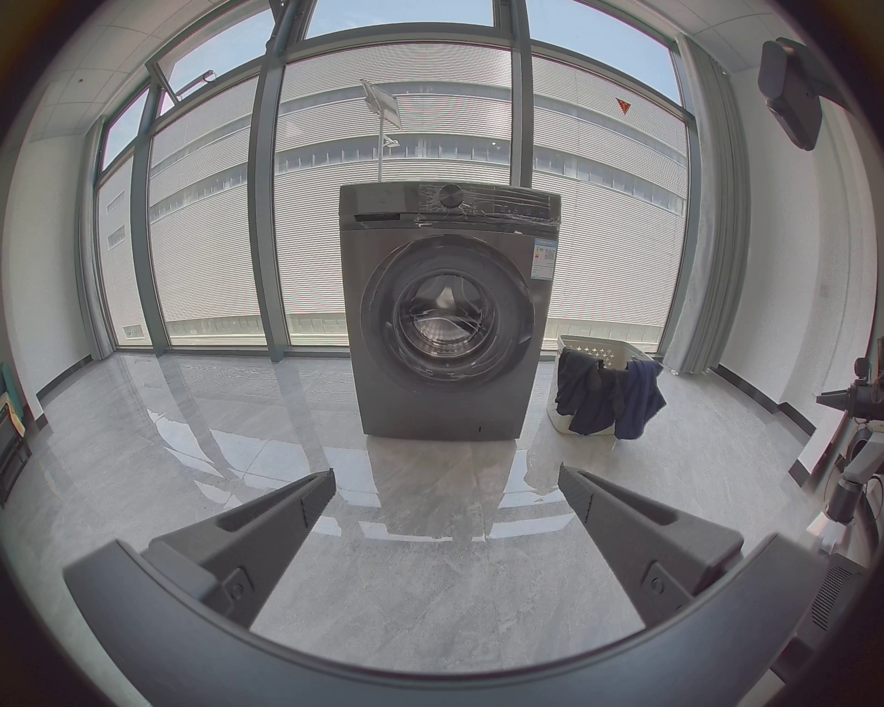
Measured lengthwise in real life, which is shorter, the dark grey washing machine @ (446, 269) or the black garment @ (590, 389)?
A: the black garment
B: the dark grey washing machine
A
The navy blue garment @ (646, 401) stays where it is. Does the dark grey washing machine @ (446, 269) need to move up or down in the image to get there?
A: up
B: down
B
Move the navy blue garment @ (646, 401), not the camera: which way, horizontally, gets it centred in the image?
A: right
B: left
B
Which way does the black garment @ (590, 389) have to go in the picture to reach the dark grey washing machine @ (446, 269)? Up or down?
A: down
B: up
B
